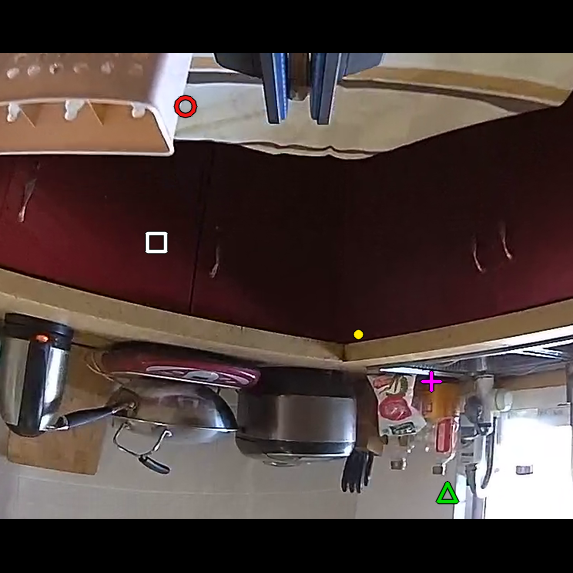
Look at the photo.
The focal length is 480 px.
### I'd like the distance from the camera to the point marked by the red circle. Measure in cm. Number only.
50.0

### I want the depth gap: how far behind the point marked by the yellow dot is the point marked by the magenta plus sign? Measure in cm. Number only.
24.7

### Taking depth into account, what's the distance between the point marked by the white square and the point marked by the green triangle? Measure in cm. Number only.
117.0

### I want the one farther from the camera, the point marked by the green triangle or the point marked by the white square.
point marked by the green triangle

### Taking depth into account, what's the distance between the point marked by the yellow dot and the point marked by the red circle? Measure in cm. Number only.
61.6

